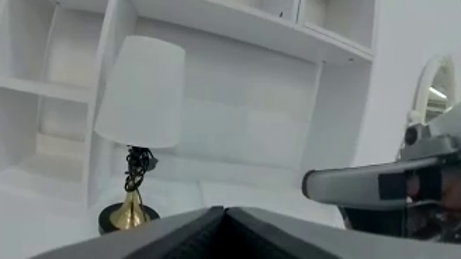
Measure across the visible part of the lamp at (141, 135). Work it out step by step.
True size ~ 13.6 cm
Edges: (95, 132), (177, 139)
Size in pixels = sqrt((177 - 95)**2 + (139 - 132)**2) = 82 px
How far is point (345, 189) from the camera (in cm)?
14.5
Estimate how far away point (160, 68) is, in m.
0.33
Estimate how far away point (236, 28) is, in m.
0.59
